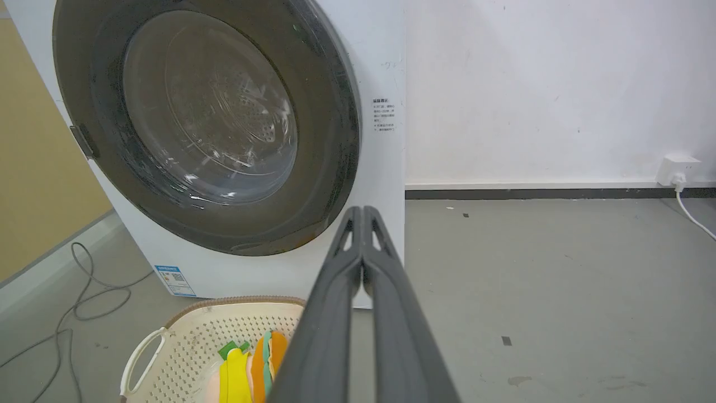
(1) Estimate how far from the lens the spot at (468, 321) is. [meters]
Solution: Looks like 0.613 m.
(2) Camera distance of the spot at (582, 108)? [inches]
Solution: The spot at (582, 108) sits about 31.8 in away.
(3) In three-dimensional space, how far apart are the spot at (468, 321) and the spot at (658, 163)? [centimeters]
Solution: 86.9 cm
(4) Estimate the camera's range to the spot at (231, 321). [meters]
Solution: Roughly 0.553 m from the viewpoint.
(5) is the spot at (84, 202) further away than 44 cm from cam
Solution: yes
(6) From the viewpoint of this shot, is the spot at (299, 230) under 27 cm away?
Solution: no
